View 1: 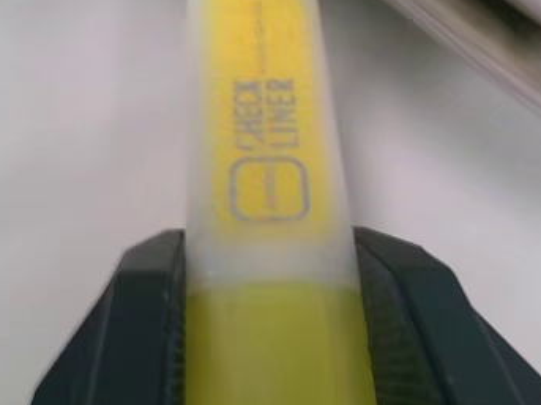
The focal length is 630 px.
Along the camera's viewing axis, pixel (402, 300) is 2.9 inches out.
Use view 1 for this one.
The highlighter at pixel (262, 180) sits 3.7 inches from the camera.
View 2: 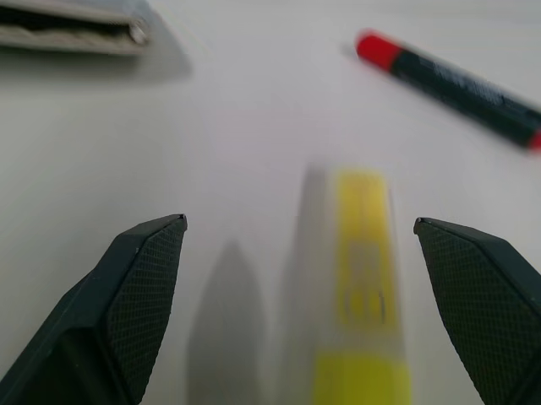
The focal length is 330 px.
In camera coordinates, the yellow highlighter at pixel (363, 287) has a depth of 4.4 inches.
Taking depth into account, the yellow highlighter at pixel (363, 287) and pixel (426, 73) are 5.7 inches apart.
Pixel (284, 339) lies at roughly 4.2 inches from the camera.
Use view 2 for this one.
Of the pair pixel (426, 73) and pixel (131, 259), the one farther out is pixel (426, 73).
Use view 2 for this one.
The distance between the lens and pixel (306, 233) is 5.0 inches.
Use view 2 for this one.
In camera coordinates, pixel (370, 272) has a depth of 4.6 inches.
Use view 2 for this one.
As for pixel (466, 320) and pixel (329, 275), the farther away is pixel (329, 275).
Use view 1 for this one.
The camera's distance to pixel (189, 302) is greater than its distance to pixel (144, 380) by 0.9 inches.
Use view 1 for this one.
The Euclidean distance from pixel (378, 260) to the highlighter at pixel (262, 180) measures 0.9 inches.
